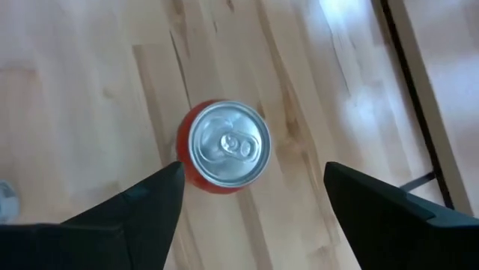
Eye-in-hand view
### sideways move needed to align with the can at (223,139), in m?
Left: 0.020 metres

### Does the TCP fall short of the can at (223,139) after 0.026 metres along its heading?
Yes

